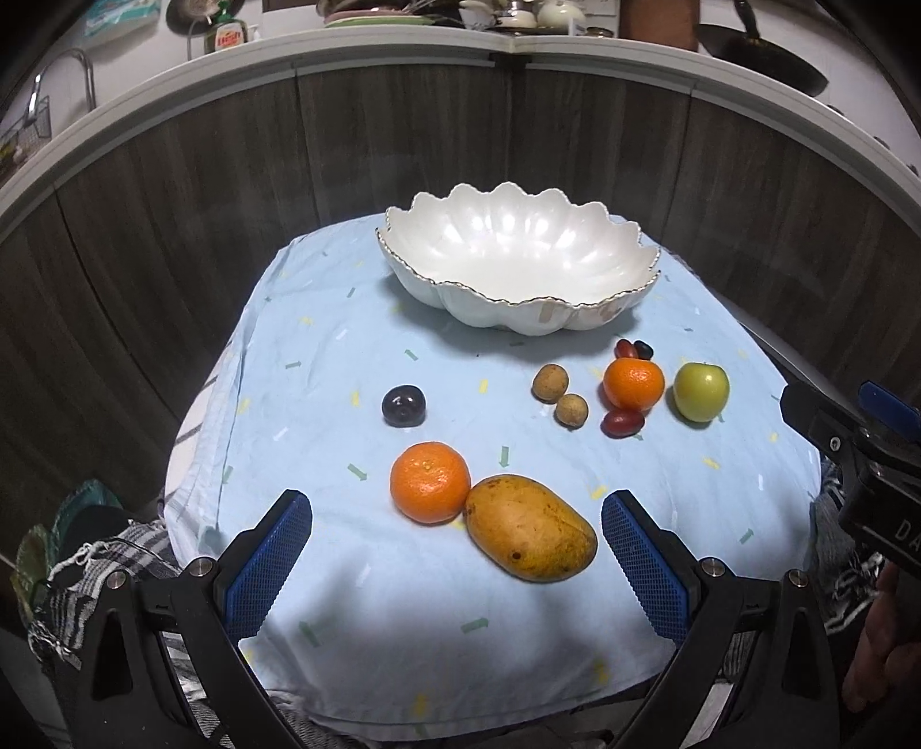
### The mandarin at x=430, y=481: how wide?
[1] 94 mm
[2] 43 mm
[2] 43 mm

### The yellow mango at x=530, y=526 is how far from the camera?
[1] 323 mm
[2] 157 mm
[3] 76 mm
[2] 157 mm

